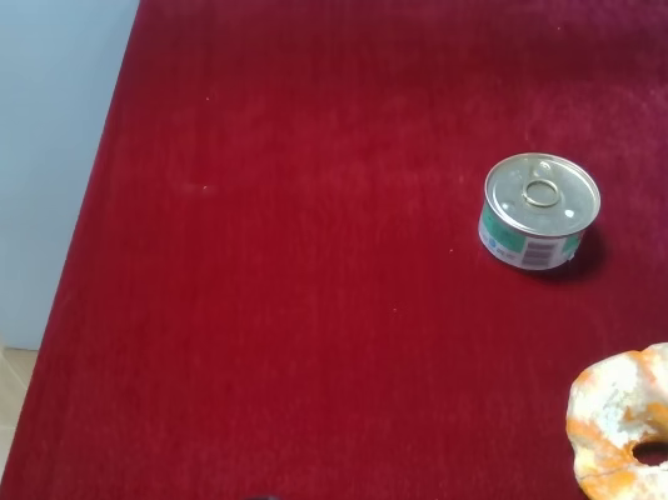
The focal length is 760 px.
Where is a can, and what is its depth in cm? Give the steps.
Pixel: (541, 210)
Opposite edges: (508, 264), (561, 158)
Span in pixels = sqrt((561 - 508)^2 + (264 - 158)^2) = 119 px
Actual span ≈ 7.1 cm
Distance from the camera = focal length * actual span / span in pixels = 760 * 7.1 / 119 = 45.3 cm
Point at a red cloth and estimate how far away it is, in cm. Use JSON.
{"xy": [284, 313], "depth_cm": 43.3}
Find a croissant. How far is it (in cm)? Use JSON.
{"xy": [646, 444], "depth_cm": 38.0}
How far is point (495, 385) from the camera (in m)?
0.404
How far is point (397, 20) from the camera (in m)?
0.597
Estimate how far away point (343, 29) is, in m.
0.591
